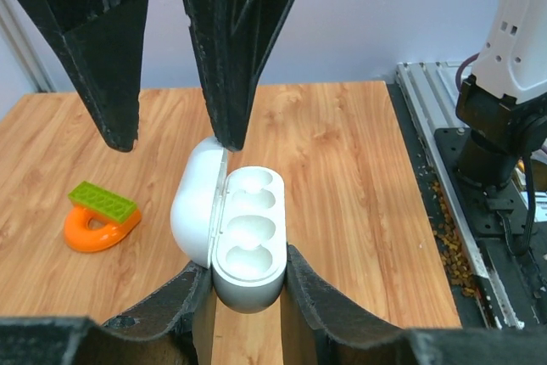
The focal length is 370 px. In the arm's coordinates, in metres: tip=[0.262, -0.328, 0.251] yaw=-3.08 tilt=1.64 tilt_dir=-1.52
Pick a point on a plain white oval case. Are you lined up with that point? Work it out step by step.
Plain white oval case: pixel (228, 208)
Where the gripper would land if it went straight down: (250, 249)
Error right in the picture ≈ -0.003 m
Error up in the picture ≈ -0.005 m (measured parallel to the ground, though from here the point appears above the landing spot)
Picture right, in the arm's axes = (cos(yaw), sin(yaw)) = (cos(-3.08), sin(-3.08)) = (-0.998, -0.062)
Picture up, in the arm's axes = (-sin(yaw), cos(yaw)) = (0.062, -0.998)
Move = error right × picture right + error up × picture up = -0.003 × (-0.998, -0.062) + (-0.005) × (0.062, -0.998) = (0.003, 0.005) m
Goal = tip + move = (0.262, -0.328) + (0.003, 0.005) = (0.265, -0.323) m
Length of the move = √(0.003² + 0.005²) = 0.006 m
Lined up (within 0.02 m)? 0.006 < 0.02, so yes
